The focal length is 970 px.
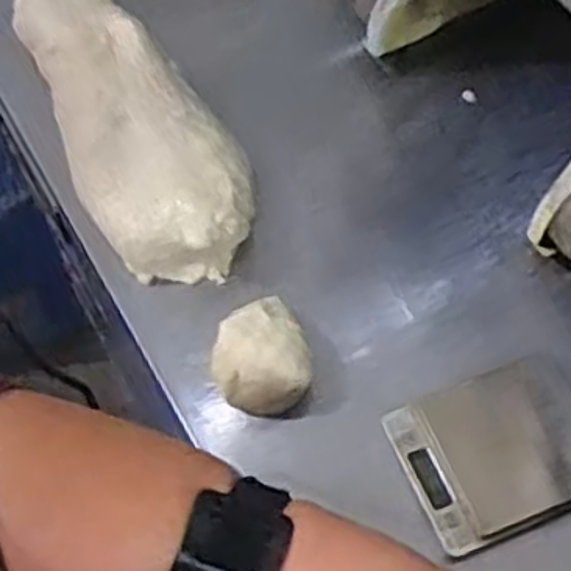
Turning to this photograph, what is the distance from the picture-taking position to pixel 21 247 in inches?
53.00

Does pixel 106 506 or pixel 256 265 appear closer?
pixel 106 506

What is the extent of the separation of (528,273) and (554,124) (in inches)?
5.24

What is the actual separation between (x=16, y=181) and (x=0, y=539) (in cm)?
100.1

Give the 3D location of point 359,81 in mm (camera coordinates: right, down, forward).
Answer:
(65, -176, 849)

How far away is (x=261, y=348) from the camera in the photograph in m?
0.64

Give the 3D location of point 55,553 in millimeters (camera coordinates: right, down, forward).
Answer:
(-79, 92, 335)

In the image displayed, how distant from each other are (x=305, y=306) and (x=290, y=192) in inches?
4.59

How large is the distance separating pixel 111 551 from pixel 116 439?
1.68 inches

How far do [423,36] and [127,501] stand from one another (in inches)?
22.26

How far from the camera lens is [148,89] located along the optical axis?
0.73m

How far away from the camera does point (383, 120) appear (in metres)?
0.82

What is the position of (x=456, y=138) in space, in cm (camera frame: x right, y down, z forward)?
(14.0, -12.0, 79.3)

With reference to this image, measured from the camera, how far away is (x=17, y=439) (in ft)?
1.14

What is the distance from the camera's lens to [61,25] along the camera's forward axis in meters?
0.77

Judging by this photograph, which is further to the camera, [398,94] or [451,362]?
[398,94]

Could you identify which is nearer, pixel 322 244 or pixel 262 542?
pixel 262 542

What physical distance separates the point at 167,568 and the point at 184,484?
0.03 m

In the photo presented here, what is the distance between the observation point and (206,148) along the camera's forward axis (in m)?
0.71

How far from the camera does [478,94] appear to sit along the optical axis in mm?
801

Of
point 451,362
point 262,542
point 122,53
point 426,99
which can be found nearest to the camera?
point 262,542

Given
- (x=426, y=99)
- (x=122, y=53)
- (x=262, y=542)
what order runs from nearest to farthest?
(x=262, y=542) → (x=122, y=53) → (x=426, y=99)

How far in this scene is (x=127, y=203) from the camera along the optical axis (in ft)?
2.28
